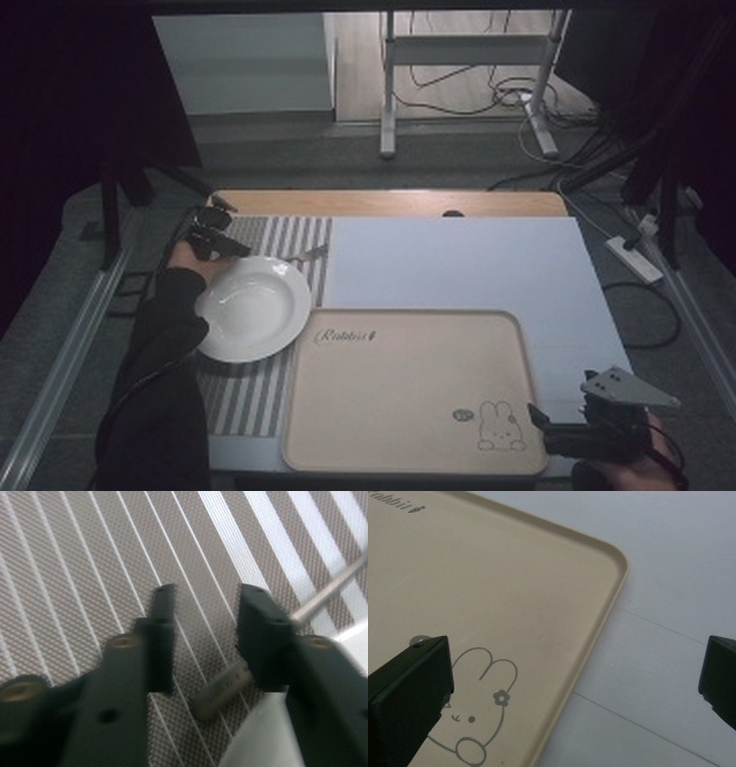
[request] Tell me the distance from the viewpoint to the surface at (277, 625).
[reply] Roughly 78 millimeters.
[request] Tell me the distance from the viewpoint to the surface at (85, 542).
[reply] Roughly 119 millimeters.
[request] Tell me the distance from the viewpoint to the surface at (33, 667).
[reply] Roughly 110 millimeters.
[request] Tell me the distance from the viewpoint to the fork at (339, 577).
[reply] Roughly 126 millimeters.
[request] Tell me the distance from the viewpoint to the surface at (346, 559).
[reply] Roughly 128 millimeters.
